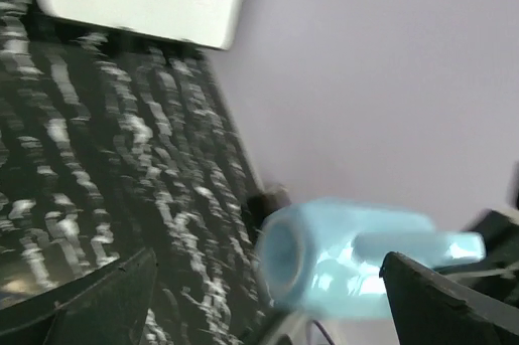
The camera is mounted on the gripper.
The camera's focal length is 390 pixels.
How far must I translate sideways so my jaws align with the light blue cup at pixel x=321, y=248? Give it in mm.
That's 27 millimetres to the right.
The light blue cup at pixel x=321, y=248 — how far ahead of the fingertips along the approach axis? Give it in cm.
Approximately 4.1 centimetres.
